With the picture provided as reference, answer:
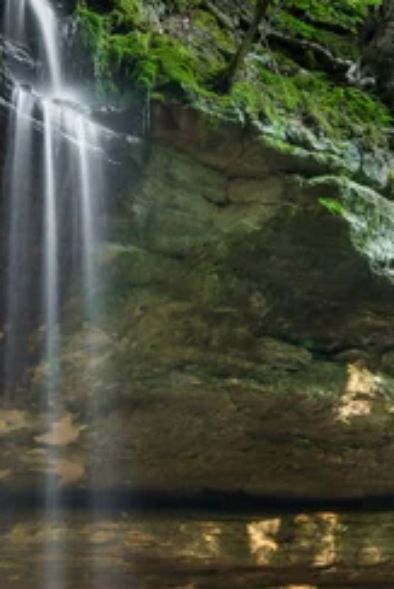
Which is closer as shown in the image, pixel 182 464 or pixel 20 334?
pixel 20 334

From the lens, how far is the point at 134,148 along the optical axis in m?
7.48

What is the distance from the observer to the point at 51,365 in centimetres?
775

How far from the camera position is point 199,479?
9.42m

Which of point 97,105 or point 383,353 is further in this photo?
point 383,353

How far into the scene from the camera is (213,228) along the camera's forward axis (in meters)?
7.76

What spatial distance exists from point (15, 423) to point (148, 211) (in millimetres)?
2416

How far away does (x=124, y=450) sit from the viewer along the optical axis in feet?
28.7

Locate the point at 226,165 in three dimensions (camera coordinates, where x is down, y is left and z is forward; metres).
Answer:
(-1.13, -0.24, 7.86)

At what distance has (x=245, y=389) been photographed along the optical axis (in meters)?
8.59

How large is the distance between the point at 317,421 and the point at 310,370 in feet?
2.05

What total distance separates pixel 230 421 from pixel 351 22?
6.35 metres

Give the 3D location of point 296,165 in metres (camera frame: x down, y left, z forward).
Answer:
(-1.15, -0.89, 8.10)

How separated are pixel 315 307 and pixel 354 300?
0.39 m

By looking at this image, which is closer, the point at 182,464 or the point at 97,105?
the point at 97,105

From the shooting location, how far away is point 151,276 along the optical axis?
25.2 feet

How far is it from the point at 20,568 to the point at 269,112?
214 inches

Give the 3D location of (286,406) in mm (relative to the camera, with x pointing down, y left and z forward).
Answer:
(1174, -917, 8806)

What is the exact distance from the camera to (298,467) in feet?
31.3

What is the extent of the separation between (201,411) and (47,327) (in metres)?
2.02

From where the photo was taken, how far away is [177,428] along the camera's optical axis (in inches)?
343
